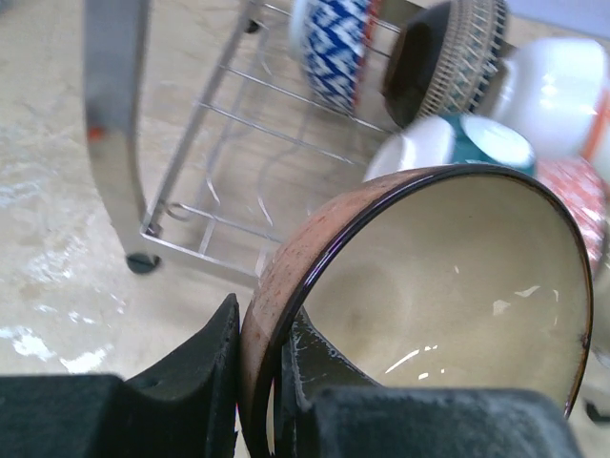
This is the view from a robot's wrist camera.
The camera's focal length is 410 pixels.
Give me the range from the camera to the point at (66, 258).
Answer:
About 0.280 metres from the camera.
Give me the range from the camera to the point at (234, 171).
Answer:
About 0.340 metres from the camera.
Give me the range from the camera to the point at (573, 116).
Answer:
About 0.281 metres from the camera.
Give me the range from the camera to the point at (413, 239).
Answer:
About 0.163 metres from the camera.
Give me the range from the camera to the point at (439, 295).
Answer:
About 0.176 metres from the camera.
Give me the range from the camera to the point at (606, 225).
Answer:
About 0.260 metres from the camera.
